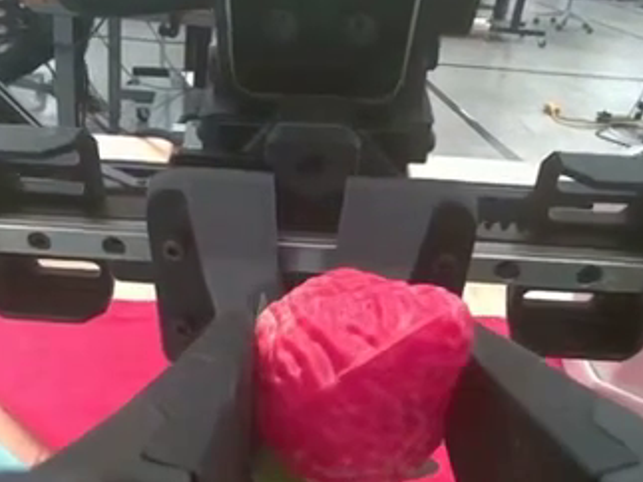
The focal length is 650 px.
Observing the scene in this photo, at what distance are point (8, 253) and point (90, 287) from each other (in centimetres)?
2.7

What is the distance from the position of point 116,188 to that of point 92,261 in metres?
0.022

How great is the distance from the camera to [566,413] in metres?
0.073

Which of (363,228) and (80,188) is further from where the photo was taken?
(80,188)

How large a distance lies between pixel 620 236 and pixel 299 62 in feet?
0.315

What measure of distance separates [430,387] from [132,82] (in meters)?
3.399

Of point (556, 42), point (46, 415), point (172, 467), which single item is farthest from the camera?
point (556, 42)

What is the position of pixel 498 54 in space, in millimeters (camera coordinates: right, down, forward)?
(1381, -1466, 5194)

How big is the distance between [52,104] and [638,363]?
5.575 feet

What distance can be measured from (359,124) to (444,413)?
0.326 ft

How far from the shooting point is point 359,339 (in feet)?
0.296

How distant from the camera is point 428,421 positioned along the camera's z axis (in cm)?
9.1

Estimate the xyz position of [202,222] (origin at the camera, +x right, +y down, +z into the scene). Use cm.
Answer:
(-2.8, -0.4, 15.1)

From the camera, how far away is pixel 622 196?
0.166 meters

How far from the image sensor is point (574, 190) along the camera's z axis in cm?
16.9

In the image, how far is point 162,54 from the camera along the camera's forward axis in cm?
337.6

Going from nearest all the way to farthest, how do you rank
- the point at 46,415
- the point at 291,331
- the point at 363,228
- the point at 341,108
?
1. the point at 291,331
2. the point at 363,228
3. the point at 341,108
4. the point at 46,415

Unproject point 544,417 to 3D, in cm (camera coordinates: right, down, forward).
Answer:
(2.4, 1.9, 7.1)

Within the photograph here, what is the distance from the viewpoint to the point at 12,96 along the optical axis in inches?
19.34

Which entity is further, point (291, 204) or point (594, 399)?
point (291, 204)

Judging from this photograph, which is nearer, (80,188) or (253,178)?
(253,178)

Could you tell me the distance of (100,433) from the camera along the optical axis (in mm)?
65

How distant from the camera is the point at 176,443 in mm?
63
